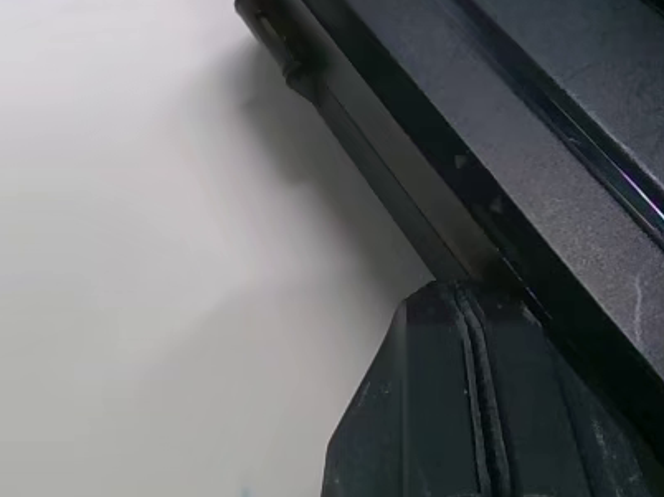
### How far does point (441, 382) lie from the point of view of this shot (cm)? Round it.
7 cm

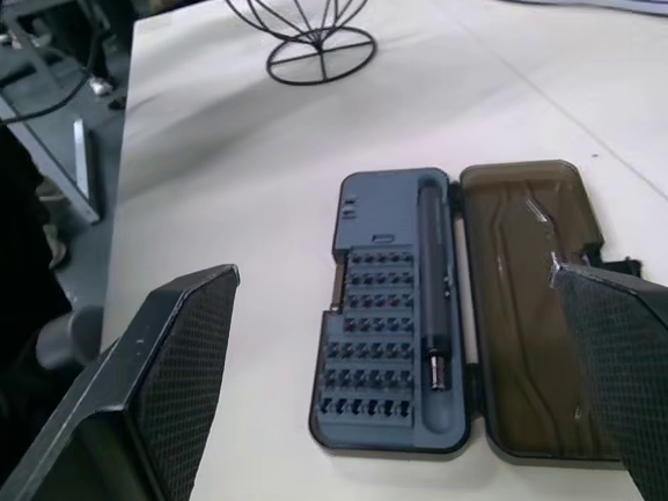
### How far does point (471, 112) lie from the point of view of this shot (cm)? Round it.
41 cm

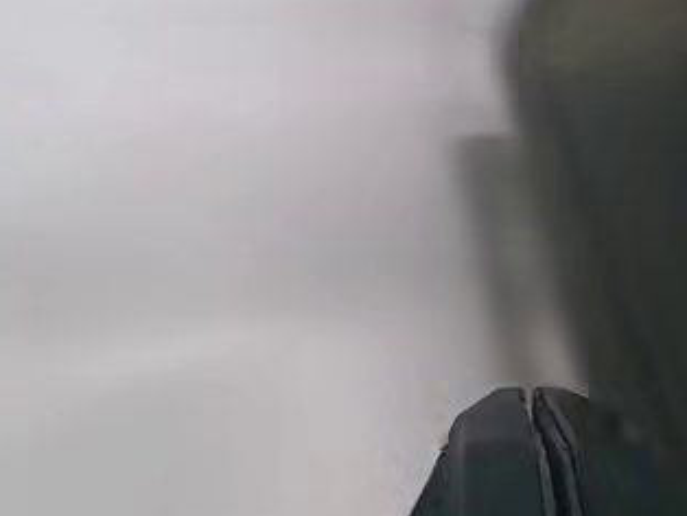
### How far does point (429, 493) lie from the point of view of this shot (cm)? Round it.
7 cm

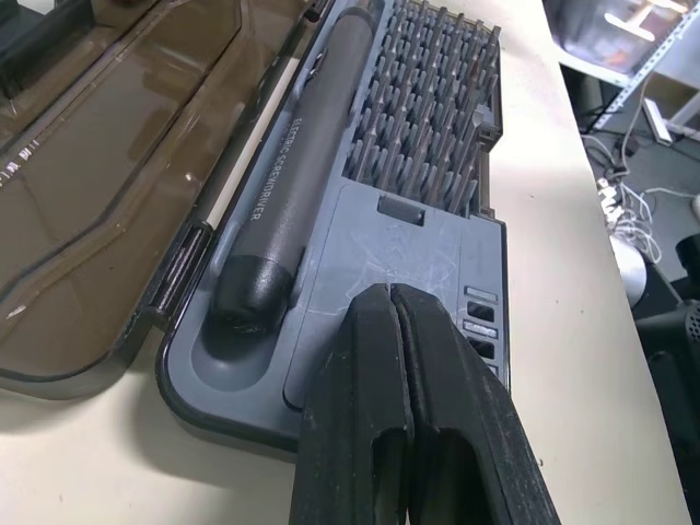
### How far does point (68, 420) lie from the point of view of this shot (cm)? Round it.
9 cm

